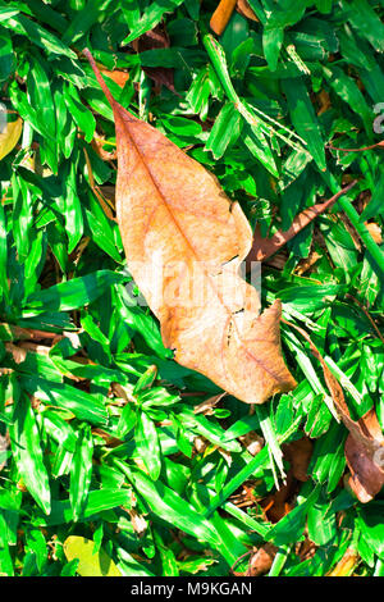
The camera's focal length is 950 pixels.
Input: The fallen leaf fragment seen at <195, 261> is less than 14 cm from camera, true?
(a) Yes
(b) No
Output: b
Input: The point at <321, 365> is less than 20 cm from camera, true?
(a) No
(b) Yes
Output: a
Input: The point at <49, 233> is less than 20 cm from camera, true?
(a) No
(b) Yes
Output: a
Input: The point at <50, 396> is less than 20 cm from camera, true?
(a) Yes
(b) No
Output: b
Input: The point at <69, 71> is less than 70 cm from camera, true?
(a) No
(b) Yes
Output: b
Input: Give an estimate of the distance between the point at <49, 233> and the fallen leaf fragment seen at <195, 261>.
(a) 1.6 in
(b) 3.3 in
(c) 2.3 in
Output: c
